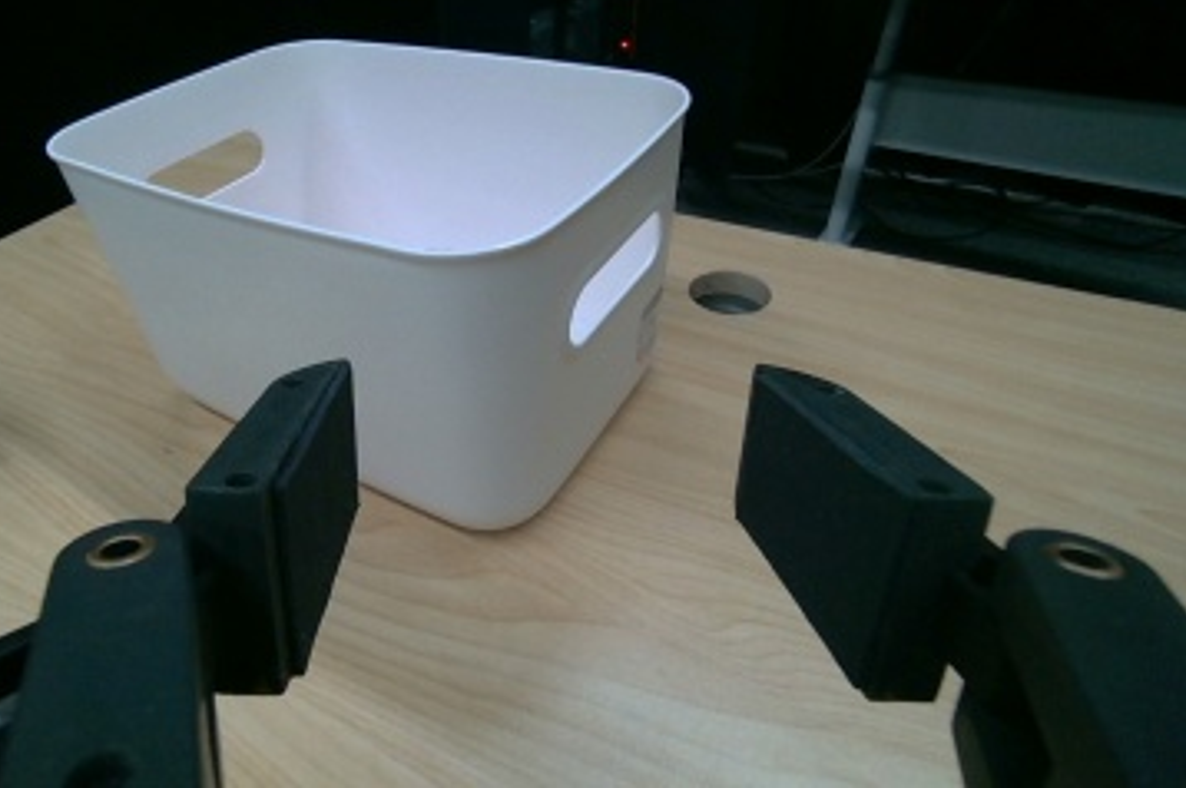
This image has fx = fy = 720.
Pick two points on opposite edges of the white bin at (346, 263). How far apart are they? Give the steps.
True span ≈ 25.6 cm
Edge pixels: (99, 237), (653, 314)
Apparent span = √((653 - 99)² + (314 - 237)²) = 559 px
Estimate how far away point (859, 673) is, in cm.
7.6
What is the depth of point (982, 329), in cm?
40.2
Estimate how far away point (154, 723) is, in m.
0.05
